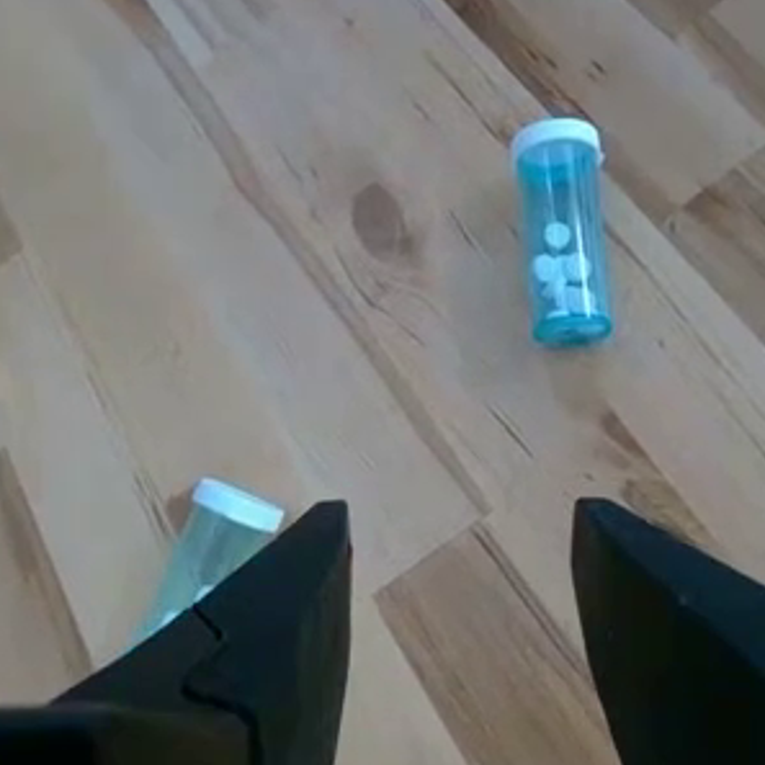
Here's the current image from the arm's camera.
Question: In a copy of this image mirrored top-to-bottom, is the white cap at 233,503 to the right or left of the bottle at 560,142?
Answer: left

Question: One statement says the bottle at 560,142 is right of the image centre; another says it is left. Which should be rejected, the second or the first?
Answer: the second

